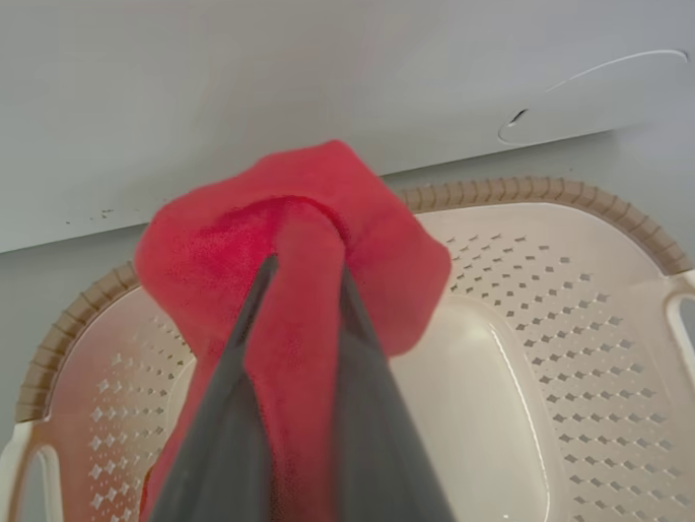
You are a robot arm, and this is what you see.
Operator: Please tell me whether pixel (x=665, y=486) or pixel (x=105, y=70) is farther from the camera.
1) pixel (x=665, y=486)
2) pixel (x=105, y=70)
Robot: 1
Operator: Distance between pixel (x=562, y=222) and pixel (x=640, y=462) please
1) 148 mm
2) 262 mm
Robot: 1
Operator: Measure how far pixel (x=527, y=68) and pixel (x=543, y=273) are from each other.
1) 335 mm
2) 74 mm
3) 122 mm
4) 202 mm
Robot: 3
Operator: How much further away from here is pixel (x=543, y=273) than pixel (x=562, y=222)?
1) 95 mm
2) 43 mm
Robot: 2
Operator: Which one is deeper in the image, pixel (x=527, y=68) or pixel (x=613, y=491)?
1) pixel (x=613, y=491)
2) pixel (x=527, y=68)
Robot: 1
